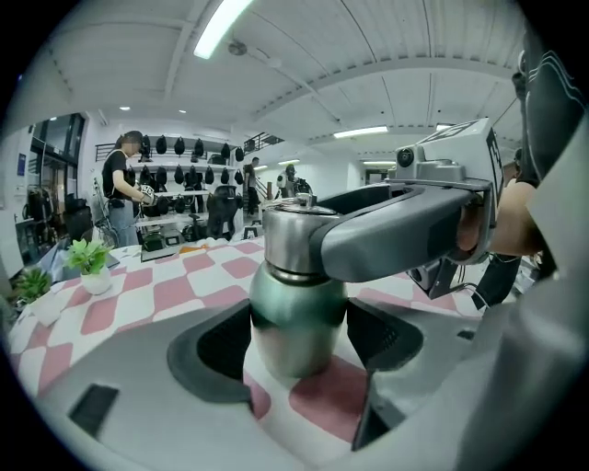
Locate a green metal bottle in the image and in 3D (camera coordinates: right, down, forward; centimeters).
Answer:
(296, 318), at (0.0, 5.5, 8.0)

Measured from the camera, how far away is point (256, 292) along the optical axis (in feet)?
0.305

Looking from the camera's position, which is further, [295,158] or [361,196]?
[295,158]

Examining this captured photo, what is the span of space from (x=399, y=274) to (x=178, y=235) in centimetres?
259.4

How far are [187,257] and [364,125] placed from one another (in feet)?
13.666

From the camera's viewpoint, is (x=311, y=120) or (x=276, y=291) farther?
(x=311, y=120)

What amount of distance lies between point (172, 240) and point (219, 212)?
1024 millimetres

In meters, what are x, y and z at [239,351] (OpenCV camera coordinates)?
(-0.044, 0.092, 0.083)

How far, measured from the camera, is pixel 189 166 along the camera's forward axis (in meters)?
1.565

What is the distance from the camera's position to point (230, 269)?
26.3 centimetres

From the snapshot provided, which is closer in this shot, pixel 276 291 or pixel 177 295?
pixel 276 291

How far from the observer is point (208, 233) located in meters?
1.628

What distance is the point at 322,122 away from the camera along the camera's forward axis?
2920 millimetres

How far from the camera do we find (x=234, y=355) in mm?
78

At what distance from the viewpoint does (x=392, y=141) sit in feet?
10.192

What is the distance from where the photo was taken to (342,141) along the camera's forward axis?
3.601 m

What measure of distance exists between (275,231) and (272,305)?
0.048m

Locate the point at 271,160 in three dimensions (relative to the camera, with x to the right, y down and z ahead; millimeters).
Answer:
(-1094, -3059, 5416)
